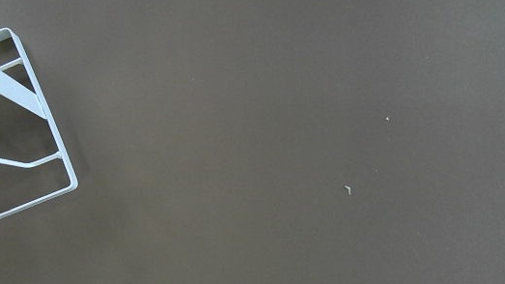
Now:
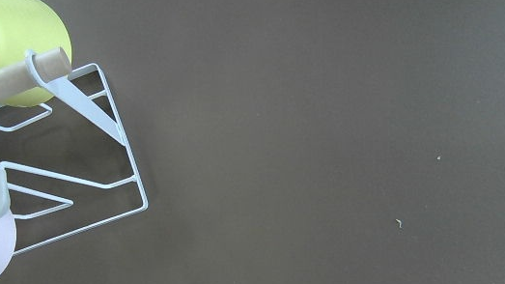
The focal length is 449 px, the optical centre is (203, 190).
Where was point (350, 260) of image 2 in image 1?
[299, 232]
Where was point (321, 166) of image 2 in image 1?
[264, 133]
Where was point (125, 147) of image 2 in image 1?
[46, 120]
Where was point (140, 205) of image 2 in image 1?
[68, 184]
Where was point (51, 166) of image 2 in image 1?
out of view
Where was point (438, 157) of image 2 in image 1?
[387, 118]
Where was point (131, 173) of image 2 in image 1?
[56, 149]
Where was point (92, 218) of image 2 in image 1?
[15, 202]
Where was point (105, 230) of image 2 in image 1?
[31, 214]
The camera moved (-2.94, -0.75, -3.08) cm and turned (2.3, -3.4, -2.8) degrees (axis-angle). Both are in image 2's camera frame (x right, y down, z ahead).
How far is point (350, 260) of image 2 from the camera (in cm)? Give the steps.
In image 1: (299, 232)
Lens distortion: small
Corrected for the turn = (299, 232) rotated by (-2.3, 3.4, 2.8) degrees = (325, 256)
Shift in x = 325 - 350 = -25 px
Pixels from centre = 325 - 203 = 122 px
Depth = (focal length * move right - pixels from centre * move ahead) / shift = (449 * (-2.94) - 122 * (-3.08)) / (-25) = (-1320.06 - (-375.76)) / (-25) = -944.3 / (-25) = 37.8 cm
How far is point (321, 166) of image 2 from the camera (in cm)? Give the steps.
In image 1: (264, 133)
Lens distortion: small
Corrected for the turn = (264, 133) rotated by (-2.3, 3.4, 2.8) degrees = (293, 154)
Shift in x = 293 - 321 = -28 px
Pixels from centre = 293 - 203 = 90 px
Depth = (focal length * move right - pixels from centre * move ahead) / shift = (449 * (-2.94) - 90 * (-3.08)) / (-28) = (-1320.06 - (-277.2)) / (-28) = -1042.86 / (-28) = 37.2 cm
